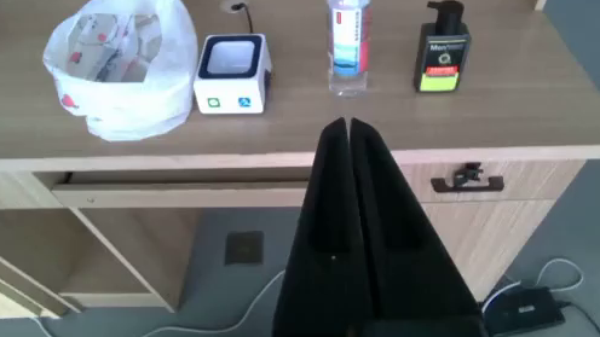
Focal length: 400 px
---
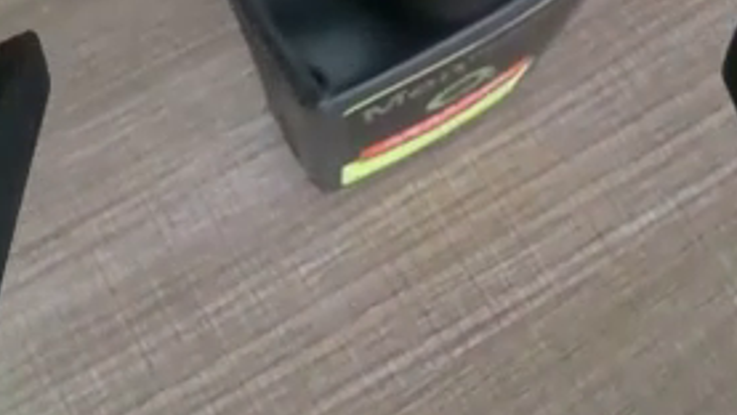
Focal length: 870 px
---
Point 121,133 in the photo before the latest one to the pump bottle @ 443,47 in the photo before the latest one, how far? ~0.462 m.
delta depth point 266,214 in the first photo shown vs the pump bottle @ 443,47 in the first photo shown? ~0.734 m.
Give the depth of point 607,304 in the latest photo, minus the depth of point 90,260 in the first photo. -0.850 m.
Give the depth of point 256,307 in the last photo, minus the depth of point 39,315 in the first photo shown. -0.863 m.
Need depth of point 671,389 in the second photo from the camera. ~0.253 m.
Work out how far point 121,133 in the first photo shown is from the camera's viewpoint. ~0.554 m.
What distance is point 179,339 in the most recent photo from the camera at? ~0.244 m.
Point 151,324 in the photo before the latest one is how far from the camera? ~1.094 m.
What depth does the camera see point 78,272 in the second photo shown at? ~0.245 m.
